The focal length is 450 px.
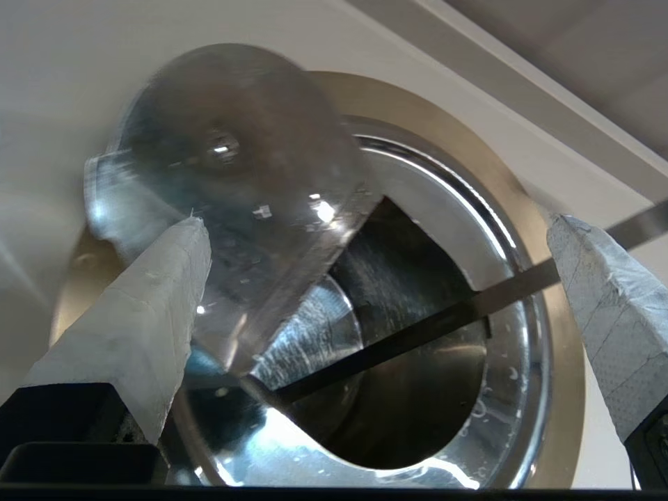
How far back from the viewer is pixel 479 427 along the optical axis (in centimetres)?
25.2

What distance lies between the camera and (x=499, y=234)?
297 millimetres

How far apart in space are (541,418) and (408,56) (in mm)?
255

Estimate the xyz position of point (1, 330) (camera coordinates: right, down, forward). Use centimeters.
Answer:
(-13.6, 3.3, 18.5)

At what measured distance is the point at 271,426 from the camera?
200 mm

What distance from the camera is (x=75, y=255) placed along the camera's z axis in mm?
194

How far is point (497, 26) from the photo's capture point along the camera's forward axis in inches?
12.64

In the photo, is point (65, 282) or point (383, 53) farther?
point (383, 53)

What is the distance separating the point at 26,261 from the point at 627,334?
0.22 metres

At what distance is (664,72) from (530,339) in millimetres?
222

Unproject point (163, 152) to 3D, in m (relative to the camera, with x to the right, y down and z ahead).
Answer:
(-0.071, -0.041, 0.189)

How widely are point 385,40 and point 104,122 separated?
193 millimetres

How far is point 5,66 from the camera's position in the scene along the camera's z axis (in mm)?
214

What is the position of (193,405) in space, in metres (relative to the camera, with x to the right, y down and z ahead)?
(-0.060, 0.066, 0.192)

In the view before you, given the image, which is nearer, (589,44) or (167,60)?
(167,60)

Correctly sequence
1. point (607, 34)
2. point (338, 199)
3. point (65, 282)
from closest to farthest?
1. point (65, 282)
2. point (338, 199)
3. point (607, 34)

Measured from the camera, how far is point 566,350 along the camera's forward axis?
0.963 feet

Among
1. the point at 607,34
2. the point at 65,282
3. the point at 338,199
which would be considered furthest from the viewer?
the point at 607,34

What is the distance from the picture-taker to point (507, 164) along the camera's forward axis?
13.11 inches

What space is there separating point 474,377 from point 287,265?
130 mm

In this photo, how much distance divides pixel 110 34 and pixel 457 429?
283mm

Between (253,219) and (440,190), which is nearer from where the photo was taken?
(253,219)

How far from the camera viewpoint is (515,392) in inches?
10.54
